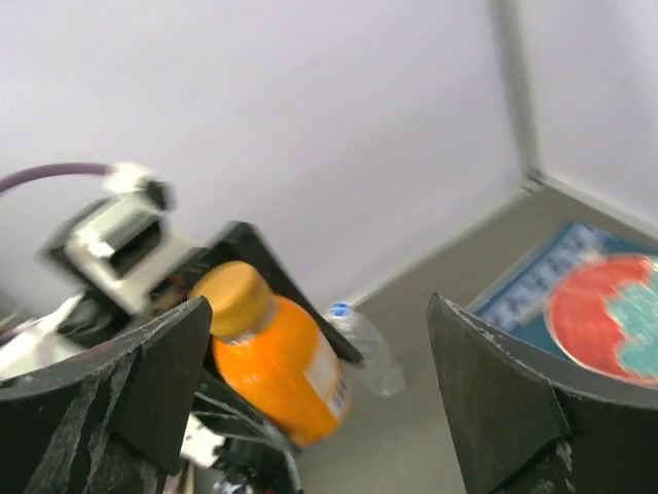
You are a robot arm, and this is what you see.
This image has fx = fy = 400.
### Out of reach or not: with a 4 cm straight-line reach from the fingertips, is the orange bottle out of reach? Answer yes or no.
Yes

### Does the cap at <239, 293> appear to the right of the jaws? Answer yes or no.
No

